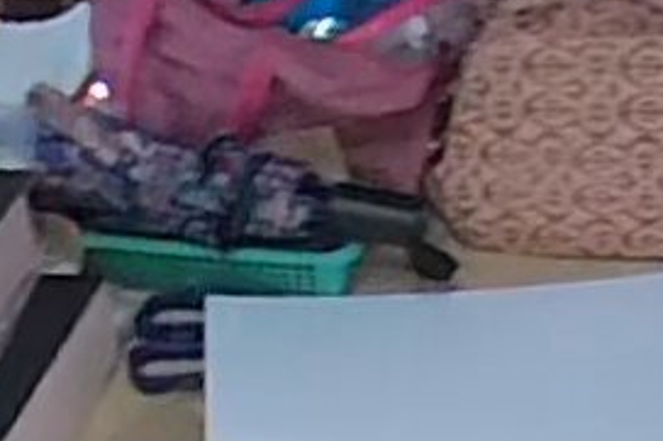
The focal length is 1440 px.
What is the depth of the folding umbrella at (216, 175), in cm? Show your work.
Opposite edges: (33, 147), (457, 268)
Actual size ≈ 26.7 cm
Size in the image = sqrt((457 - 33)^2 + (268 - 147)^2) = 441 px
Distance from the camera = focal length * actual size / size in the image = 1440 * 26.7 / 441 = 87.2 cm
